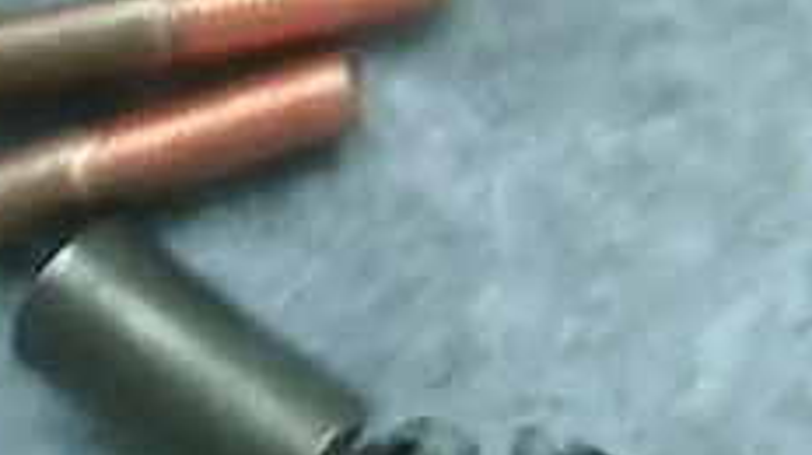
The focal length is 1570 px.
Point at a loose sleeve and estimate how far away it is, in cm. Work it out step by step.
Pixel: (180, 365)
Endpoints: (130, 442), (232, 304)
Span in the image = sqrt((232 - 130)^2 + (442 - 304)^2) = 172 px
Real span: about 1.8 cm
Distance from the camera = focal length * real span / span in the image = 1570 * 1.8 / 172 = 16.4 cm
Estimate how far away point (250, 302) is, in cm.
17.3
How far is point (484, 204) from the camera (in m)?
0.17
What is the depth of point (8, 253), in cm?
17.5
